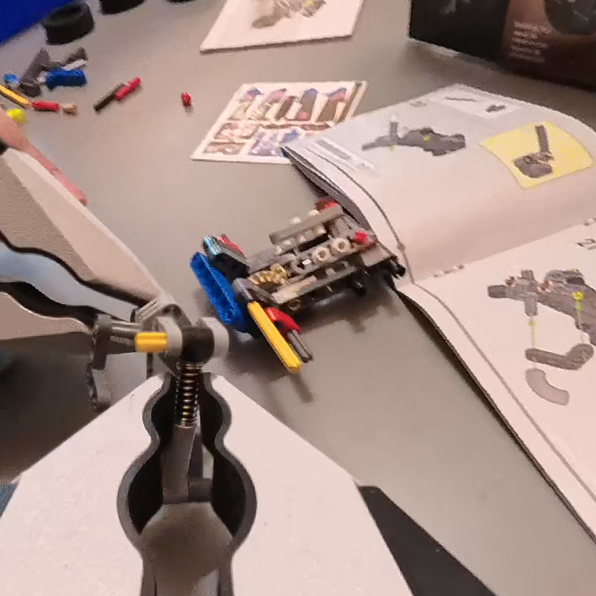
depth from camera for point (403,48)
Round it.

0.41 m

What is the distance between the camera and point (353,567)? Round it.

0.08 m

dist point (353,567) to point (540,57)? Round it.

0.33 m

